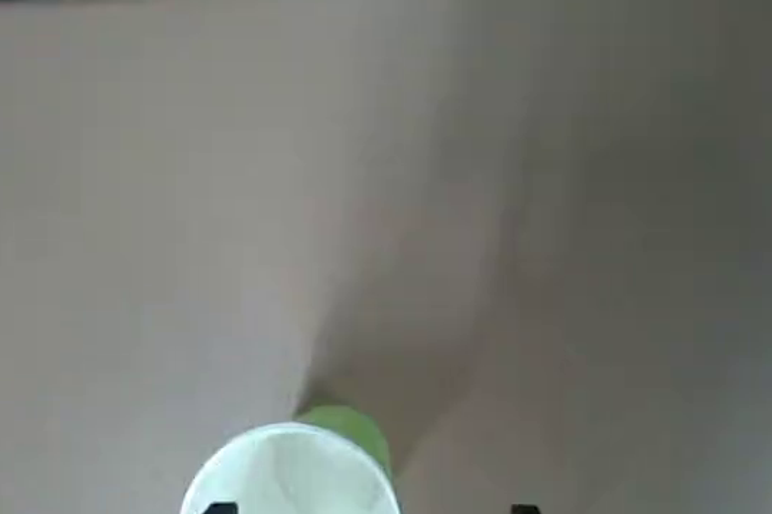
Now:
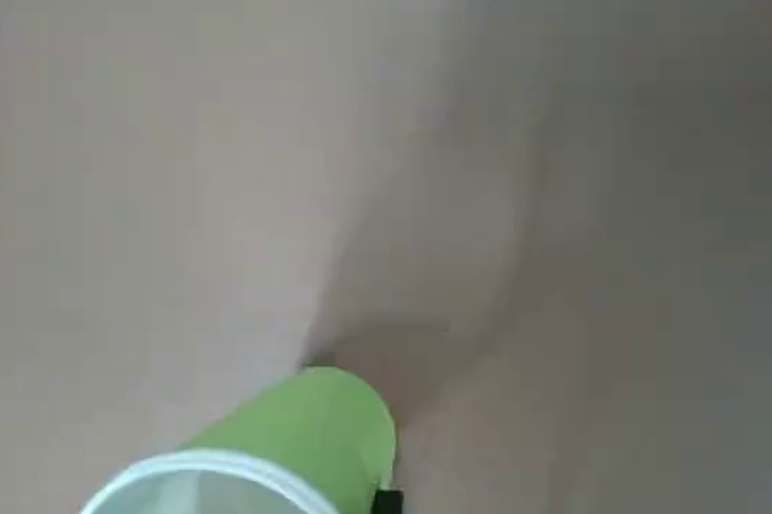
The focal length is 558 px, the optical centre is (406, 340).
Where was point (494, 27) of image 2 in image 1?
[440, 103]
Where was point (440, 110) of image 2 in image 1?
[393, 170]
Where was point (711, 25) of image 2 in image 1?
[615, 111]
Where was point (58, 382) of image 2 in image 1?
[38, 399]
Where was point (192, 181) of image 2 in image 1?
[173, 221]
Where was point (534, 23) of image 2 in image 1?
[473, 102]
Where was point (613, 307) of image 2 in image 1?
[538, 340]
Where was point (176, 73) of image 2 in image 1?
[163, 127]
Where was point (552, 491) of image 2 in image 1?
[485, 500]
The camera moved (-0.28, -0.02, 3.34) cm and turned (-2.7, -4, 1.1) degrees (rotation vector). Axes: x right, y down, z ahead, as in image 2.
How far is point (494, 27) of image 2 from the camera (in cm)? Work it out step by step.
Match in image 1: (440, 103)
Lens distortion: small
Corrected for the turn = (440, 103) rotated by (2.7, 4, -1.1) degrees = (476, 69)
Shift in y = 69 - 27 = 42 px
Pixels from centre = 69 - 340 = -271 px
Depth = (focal length * move down - pixels from centre * move ahead) / shift = (558 * (-0.02) - (-271) * 3.34) / 42 = (-11.16 - (-905.14)) / 42 = 893.98 / 42 = 21.3 cm
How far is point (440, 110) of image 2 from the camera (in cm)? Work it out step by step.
Match in image 1: (393, 170)
Lens distortion: small
Corrected for the turn = (393, 170) rotated by (2.7, 4, -1.1) degrees = (429, 141)
Shift in y = 141 - 110 = 31 px
Pixels from centre = 141 - 340 = -199 px
Depth = (focal length * move down - pixels from centre * move ahead) / shift = (558 * (-0.02) - (-199) * 3.34) / 31 = (-11.16 - (-664.66)) / 31 = 653.5 / 31 = 21.1 cm
